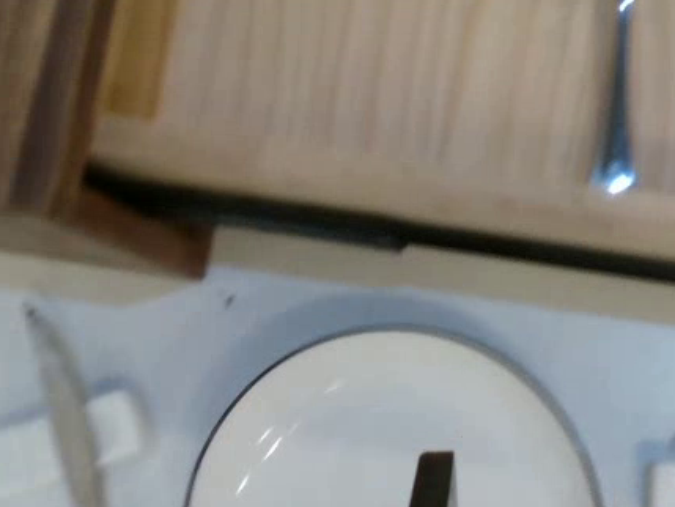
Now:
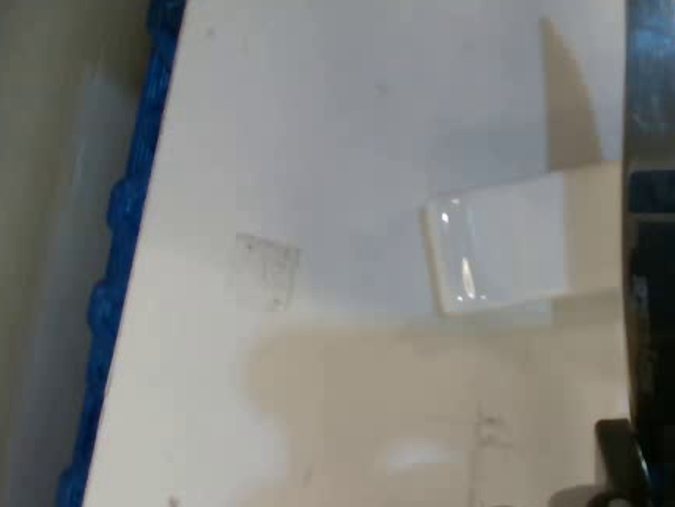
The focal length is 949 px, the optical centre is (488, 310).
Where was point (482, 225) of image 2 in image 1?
[2, 454]
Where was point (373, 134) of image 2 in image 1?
out of view
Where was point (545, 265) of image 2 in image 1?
[36, 471]
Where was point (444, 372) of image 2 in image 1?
out of view
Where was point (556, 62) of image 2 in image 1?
[50, 357]
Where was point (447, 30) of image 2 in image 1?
out of view
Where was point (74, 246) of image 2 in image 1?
out of view
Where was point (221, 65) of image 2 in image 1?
out of view
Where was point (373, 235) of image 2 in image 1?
out of view
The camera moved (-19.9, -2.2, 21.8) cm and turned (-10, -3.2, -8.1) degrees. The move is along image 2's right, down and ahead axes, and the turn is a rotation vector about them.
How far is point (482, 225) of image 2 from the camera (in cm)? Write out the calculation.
Match in image 1: (2, 454)
Lens distortion: too large to triangulate
Estimated depth ≈ 23.8 cm
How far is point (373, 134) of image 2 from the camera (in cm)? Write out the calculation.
Match in image 1: out of view, so can't triangulate
Estimated depth ≈ 25.8 cm
